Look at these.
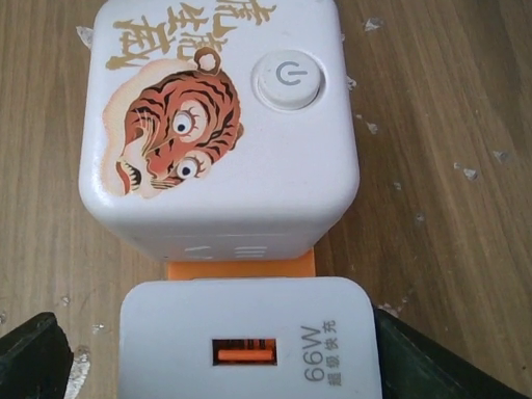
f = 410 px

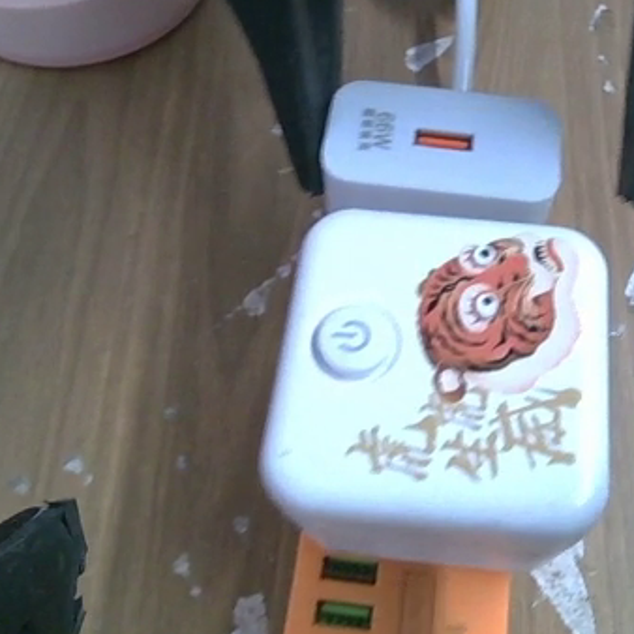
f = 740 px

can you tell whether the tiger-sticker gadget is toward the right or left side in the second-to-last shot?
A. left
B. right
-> A. left
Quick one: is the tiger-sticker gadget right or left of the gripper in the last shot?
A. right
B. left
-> A. right
